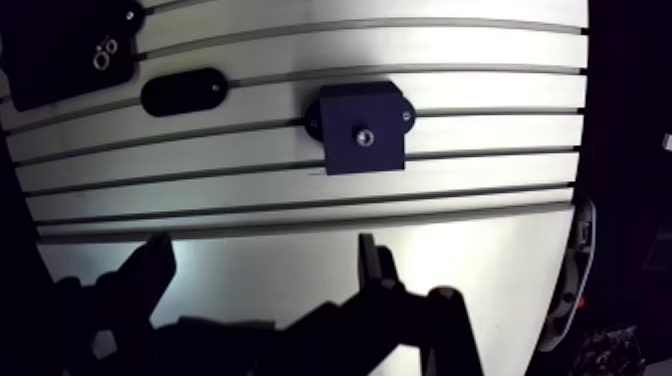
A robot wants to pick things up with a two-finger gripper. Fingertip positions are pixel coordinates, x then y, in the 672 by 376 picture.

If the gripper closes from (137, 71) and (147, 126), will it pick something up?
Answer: No

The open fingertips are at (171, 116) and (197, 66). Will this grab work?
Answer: No

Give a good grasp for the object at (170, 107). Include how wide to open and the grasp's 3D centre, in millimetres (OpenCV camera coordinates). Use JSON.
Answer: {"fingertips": [[179, 62], [189, 120]], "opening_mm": 66, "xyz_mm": [-164, -118, 390]}

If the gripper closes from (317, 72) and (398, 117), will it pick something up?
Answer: No

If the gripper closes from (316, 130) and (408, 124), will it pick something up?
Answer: Yes

